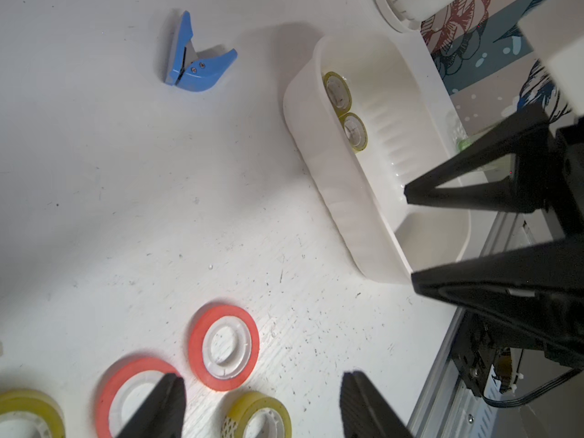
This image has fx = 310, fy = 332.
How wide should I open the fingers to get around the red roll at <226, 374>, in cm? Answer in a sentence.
The physical width of the red roll at <226, 374> comes out to 5 centimetres.

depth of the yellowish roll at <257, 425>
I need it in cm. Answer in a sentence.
The distance from the camera to the yellowish roll at <257, 425> comes out to 23 centimetres.

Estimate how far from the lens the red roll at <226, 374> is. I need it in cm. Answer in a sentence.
Relative to the camera, the red roll at <226, 374> sits at a depth of 22 centimetres.

